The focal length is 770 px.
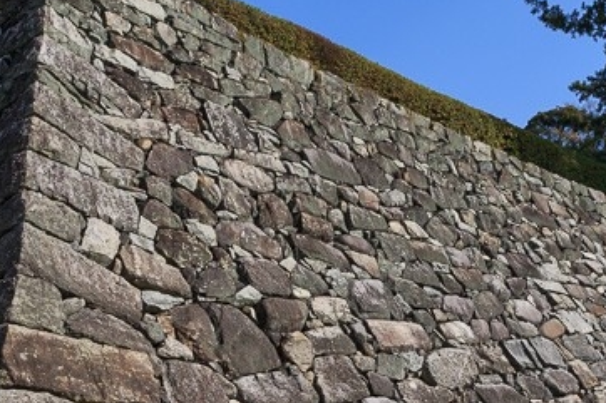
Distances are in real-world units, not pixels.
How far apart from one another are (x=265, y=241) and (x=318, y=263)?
486 mm

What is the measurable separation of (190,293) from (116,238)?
0.55 metres

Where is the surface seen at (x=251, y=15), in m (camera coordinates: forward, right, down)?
(7.46, -0.44, -1.72)

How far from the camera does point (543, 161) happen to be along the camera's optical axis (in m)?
10.4

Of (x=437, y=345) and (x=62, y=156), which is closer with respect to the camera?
(x=62, y=156)

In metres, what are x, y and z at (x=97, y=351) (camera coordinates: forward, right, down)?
(4.33, -1.07, 0.82)

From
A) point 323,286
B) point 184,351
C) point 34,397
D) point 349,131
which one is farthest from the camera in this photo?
point 349,131

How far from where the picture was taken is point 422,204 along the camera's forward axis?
756 cm

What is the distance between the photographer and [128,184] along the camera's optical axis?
17.4ft

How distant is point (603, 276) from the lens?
9.06 meters

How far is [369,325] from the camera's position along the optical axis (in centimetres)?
587

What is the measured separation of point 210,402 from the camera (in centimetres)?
462

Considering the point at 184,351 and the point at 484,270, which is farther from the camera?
the point at 484,270

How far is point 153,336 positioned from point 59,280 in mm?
606

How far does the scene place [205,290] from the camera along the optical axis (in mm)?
5144

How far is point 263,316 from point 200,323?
1.66ft

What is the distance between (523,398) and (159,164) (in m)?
3.64

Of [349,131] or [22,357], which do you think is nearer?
[22,357]

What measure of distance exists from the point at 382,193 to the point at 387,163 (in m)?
0.48

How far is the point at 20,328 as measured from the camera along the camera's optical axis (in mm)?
4117

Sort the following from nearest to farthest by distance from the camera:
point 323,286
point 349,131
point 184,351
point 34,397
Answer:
point 34,397 → point 184,351 → point 323,286 → point 349,131

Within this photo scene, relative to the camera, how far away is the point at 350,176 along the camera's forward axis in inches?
276

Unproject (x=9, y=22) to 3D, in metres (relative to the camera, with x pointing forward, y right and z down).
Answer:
(5.95, -2.00, -1.24)
